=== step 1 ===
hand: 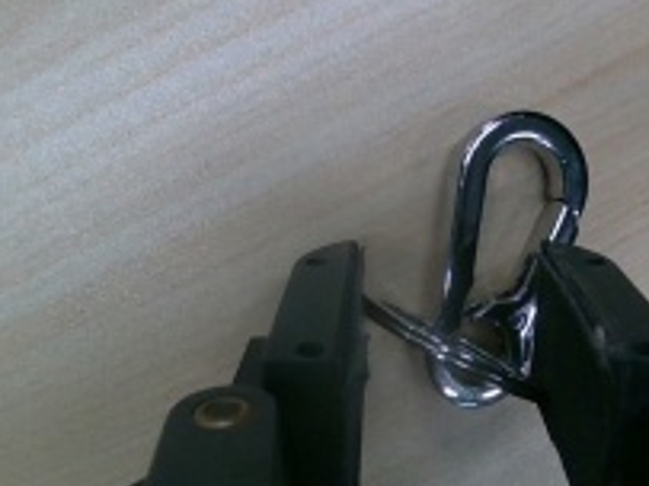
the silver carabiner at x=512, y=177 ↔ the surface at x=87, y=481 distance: 3 inches.
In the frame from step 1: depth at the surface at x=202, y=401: 3 inches.
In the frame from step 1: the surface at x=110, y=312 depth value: 4 inches.
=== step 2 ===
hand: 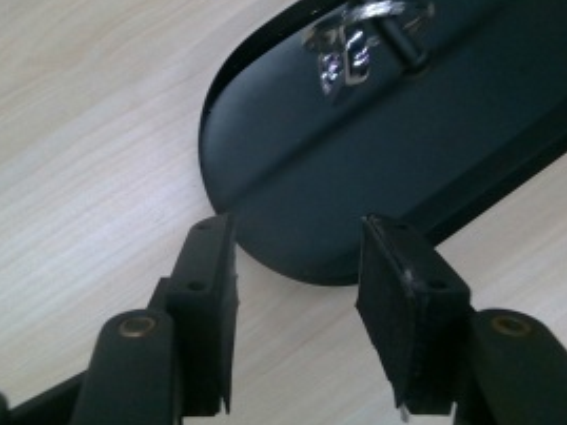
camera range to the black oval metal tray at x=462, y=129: 11 inches.
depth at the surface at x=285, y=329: 11 inches.
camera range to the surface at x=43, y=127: 10 inches.
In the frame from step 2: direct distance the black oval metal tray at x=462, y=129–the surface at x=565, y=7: 4 inches.
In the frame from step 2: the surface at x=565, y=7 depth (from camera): 12 inches.
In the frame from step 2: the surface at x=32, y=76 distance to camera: 10 inches.
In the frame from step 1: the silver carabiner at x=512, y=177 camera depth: 4 inches.
